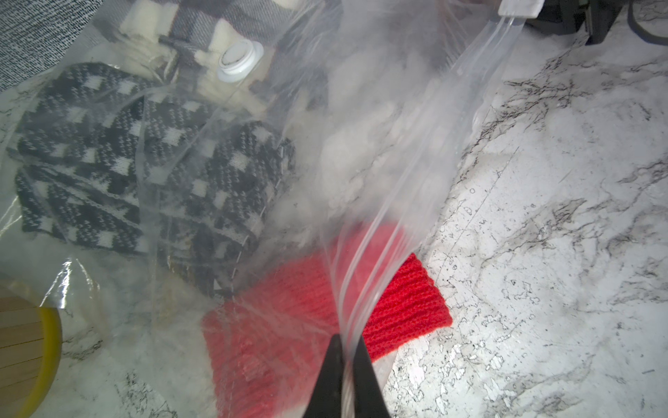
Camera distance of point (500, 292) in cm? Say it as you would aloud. twenty-four centimetres
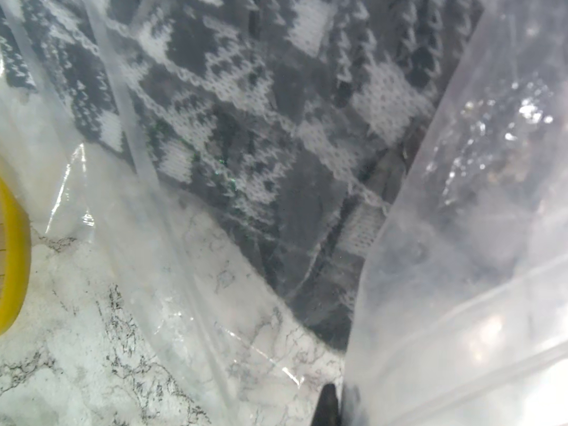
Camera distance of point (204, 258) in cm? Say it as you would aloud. twenty centimetres
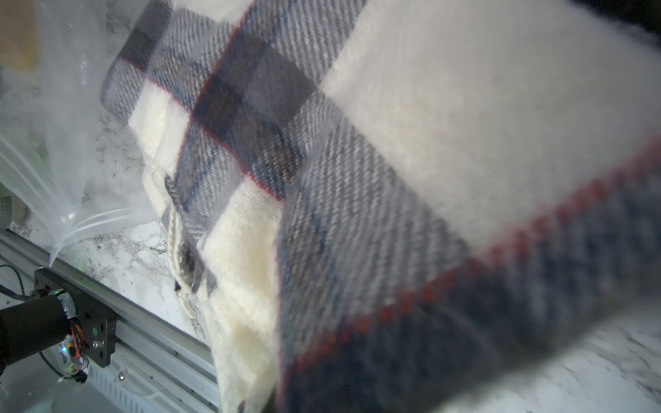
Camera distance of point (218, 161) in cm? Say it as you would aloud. eleven centimetres
